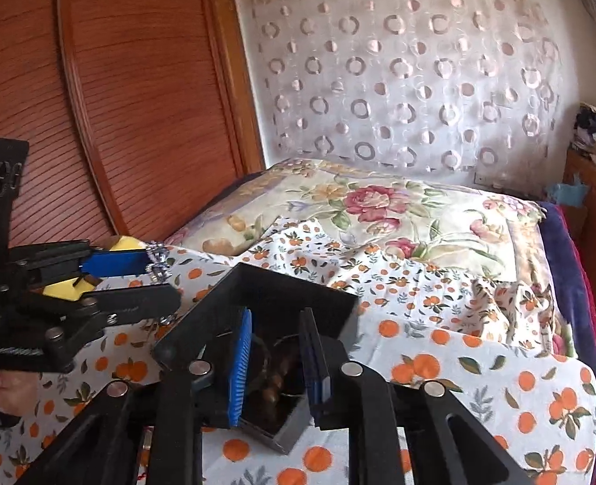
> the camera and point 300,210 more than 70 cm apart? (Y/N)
Y
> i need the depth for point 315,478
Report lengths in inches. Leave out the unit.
5.5
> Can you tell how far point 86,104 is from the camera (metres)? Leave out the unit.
0.589
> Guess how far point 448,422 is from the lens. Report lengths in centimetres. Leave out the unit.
5.4
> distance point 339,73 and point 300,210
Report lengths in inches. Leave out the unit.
51.3
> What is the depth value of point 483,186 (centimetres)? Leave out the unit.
161.6
